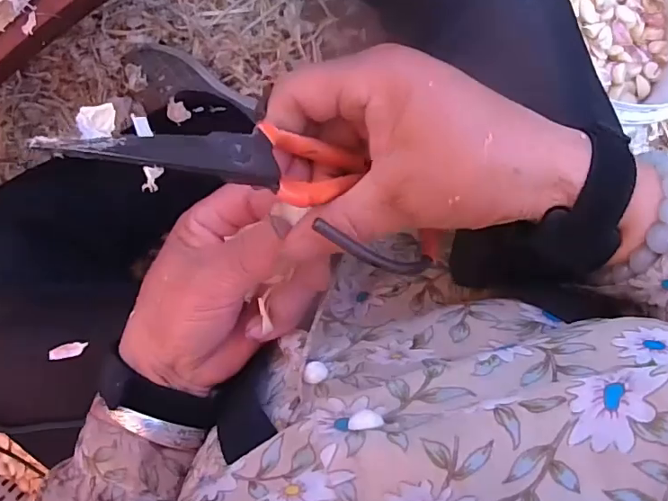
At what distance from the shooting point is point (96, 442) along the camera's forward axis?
0.244 metres

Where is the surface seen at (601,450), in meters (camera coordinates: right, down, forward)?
(0.074, 0.056, 0.134)

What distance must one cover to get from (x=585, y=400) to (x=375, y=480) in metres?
0.064

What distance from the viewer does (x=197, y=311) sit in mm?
239

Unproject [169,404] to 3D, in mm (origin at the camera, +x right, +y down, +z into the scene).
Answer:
(-81, 72, 252)

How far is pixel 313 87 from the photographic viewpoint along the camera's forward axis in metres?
0.203

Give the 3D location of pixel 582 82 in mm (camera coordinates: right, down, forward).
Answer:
(166, -119, 339)

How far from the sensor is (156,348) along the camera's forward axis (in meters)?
0.247

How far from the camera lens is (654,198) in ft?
0.636

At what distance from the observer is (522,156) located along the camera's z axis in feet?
0.619

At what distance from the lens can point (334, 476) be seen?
151mm

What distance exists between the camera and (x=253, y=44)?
657 millimetres

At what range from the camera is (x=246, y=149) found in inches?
7.03
